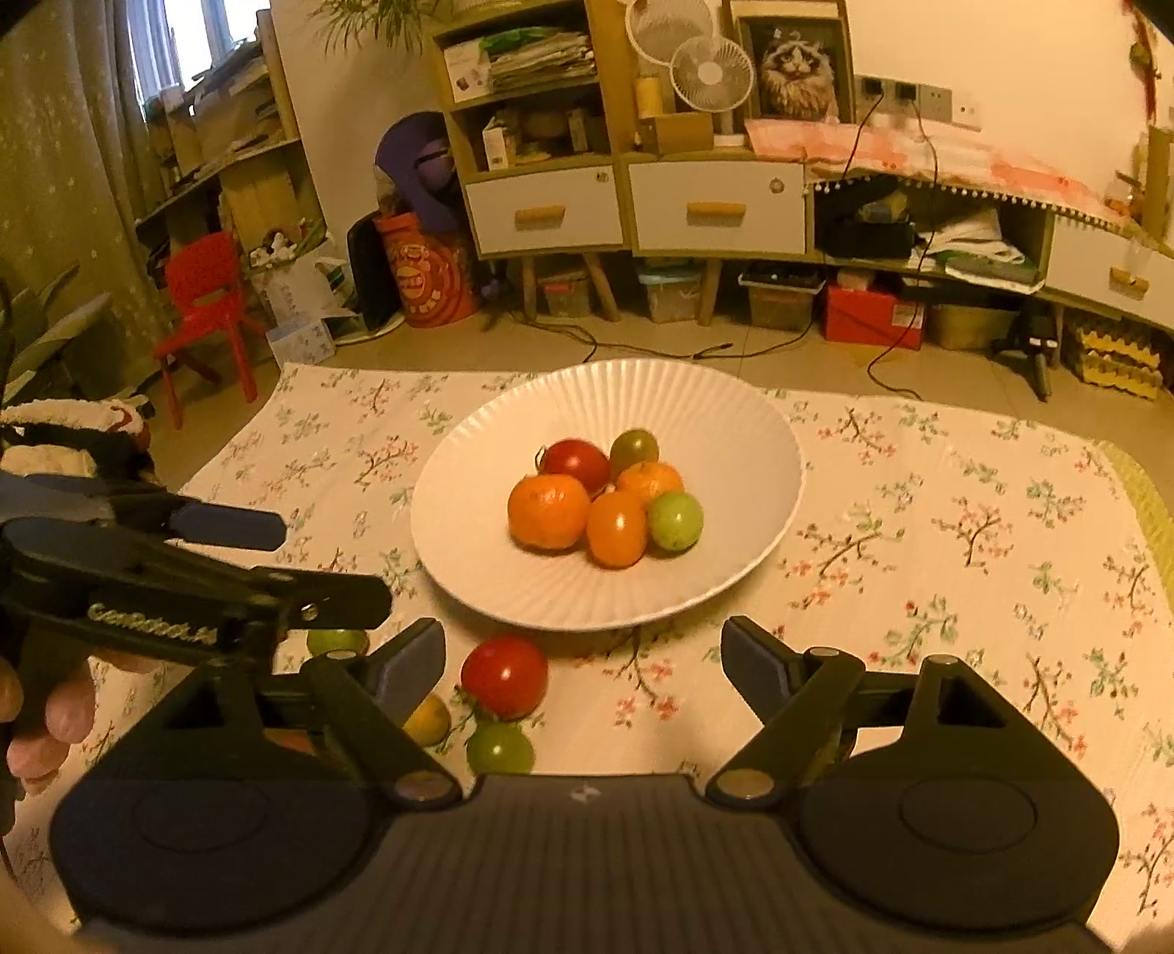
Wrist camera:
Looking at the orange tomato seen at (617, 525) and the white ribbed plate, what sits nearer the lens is the orange tomato.
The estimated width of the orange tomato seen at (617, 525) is 2.9cm.
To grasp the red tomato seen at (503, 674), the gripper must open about 3.6cm.
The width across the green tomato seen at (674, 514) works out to 2.6cm.
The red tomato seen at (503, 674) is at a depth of 21.8cm.
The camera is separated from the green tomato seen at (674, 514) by 25.2cm.
